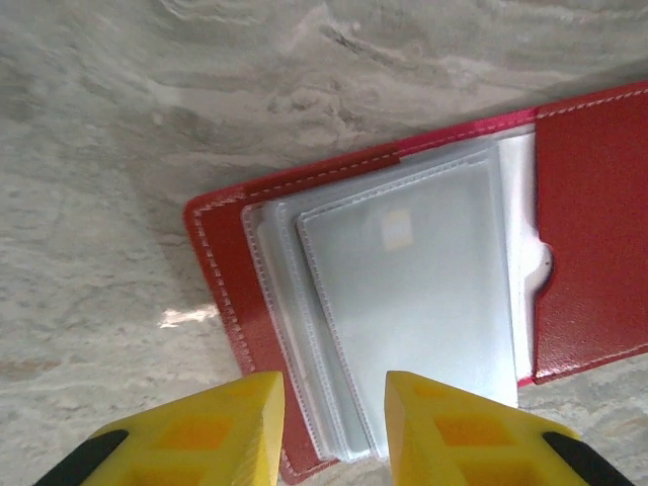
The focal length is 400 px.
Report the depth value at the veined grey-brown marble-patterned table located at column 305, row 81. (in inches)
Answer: 3.9
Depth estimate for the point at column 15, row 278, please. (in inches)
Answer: 3.9
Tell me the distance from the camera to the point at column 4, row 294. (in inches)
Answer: 3.9
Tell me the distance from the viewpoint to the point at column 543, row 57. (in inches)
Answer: 4.4
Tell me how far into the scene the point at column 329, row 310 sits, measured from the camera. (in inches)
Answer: 4.3
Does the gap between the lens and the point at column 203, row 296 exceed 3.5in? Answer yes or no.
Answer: yes
